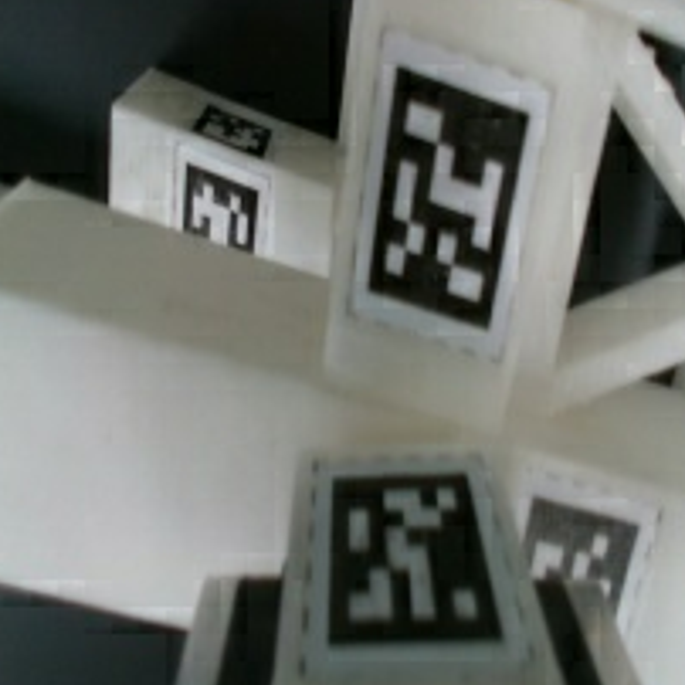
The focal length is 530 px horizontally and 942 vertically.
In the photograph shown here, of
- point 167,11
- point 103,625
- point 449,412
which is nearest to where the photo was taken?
point 449,412

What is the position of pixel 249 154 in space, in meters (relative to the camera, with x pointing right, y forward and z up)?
(-0.026, 0.151, 0.030)

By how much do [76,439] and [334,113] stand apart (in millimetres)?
106

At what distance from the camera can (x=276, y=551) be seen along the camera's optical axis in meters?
0.091

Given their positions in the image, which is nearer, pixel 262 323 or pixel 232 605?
pixel 232 605

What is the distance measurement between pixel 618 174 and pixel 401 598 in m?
0.147

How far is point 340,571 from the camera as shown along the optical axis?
0.066m

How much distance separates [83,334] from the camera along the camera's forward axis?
84mm

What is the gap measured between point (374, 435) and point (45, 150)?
5.47 inches

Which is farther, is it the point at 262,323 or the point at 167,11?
the point at 167,11

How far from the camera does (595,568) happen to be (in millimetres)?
96

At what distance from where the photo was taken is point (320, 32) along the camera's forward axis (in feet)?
0.547

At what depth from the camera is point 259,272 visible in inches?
4.18

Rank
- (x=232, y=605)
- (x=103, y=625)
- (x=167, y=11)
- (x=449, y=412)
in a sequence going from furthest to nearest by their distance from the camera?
(x=103, y=625)
(x=167, y=11)
(x=449, y=412)
(x=232, y=605)

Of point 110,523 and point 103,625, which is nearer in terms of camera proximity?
point 110,523

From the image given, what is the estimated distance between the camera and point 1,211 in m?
0.097

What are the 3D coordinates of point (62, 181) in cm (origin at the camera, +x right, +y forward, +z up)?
(-9.0, 17.6, 2.9)

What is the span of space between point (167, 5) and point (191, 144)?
0.114 feet

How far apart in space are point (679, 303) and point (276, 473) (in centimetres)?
7.7

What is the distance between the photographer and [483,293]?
3.33 inches

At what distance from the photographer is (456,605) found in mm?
62

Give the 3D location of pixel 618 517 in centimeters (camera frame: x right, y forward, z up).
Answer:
(4.9, 9.4, -1.7)
